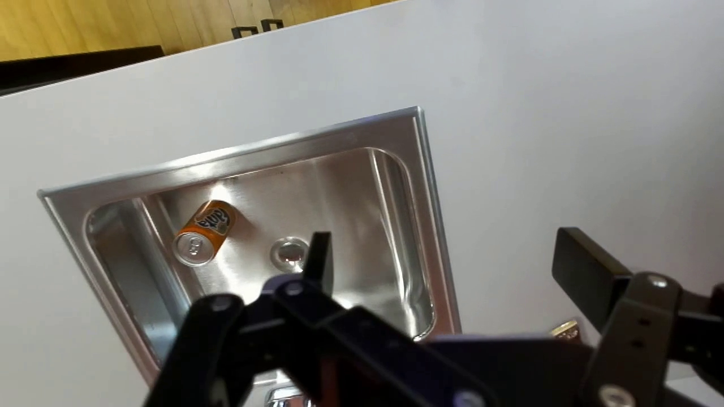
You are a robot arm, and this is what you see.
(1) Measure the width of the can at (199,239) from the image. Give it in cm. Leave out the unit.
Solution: 5.6
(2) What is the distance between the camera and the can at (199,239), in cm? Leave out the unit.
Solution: 54.5
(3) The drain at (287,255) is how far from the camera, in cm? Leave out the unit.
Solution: 68.3
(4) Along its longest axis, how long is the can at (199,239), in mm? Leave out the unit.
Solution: 109
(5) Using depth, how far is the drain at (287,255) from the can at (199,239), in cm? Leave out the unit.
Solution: 16.9
